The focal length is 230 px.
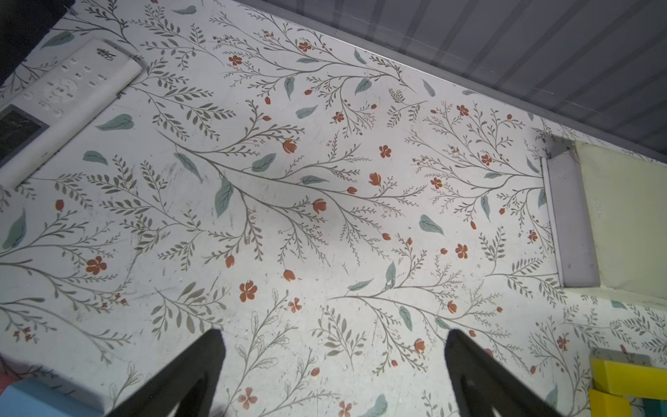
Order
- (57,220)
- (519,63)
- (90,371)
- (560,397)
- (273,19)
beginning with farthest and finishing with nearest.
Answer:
1. (519,63)
2. (273,19)
3. (560,397)
4. (57,220)
5. (90,371)

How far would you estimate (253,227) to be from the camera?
234 millimetres

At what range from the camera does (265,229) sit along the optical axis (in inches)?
9.29

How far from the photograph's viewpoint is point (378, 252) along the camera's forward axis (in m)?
0.251

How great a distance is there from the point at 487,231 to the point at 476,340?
11.7cm

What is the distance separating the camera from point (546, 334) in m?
0.259

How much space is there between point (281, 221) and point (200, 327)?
0.111 meters

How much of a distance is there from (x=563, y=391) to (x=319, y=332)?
0.868 feet

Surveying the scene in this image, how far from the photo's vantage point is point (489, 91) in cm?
38.3

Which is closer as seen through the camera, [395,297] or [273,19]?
[395,297]

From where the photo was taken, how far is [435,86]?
0.341 meters

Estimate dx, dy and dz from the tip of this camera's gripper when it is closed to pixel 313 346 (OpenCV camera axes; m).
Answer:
(-0.018, 0.067, 0.117)

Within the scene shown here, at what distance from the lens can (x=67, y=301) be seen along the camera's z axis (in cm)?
18.9

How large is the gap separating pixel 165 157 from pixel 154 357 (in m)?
0.170

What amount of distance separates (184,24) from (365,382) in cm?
42.7

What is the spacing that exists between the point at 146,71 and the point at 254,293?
0.261m

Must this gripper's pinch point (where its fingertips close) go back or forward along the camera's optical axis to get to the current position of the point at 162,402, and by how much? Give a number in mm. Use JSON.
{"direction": "back", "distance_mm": 32}

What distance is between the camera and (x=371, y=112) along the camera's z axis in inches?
12.00

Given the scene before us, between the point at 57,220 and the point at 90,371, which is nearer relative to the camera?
the point at 90,371

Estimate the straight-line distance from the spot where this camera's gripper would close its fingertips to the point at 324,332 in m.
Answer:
0.136

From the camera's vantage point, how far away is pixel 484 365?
73 mm

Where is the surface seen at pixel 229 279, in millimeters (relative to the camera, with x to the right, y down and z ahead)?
(-96, 62, 216)

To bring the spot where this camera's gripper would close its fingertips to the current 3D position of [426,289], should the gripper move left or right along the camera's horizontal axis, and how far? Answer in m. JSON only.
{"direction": "right", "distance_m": 0.098}

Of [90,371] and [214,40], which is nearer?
[90,371]

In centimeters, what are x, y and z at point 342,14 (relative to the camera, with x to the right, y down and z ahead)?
(1.4, -27.1, 35.0)

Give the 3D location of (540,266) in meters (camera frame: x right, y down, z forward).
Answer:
(0.251, 0.066, 0.284)

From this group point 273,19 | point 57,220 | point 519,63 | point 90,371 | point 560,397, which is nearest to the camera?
point 90,371
